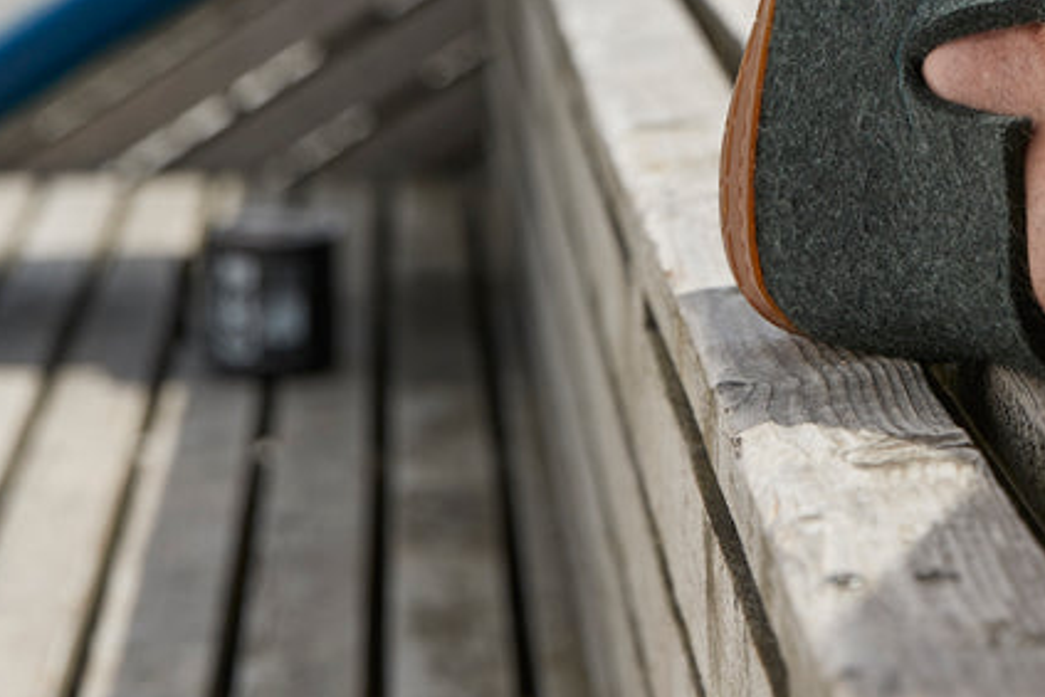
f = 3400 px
is the small black box on deck thinner than 0.04 m across
Yes or no?
=> no
How far does the small black box on deck lie from the point of view of this shot? [m] Just the number.
=> 1.94
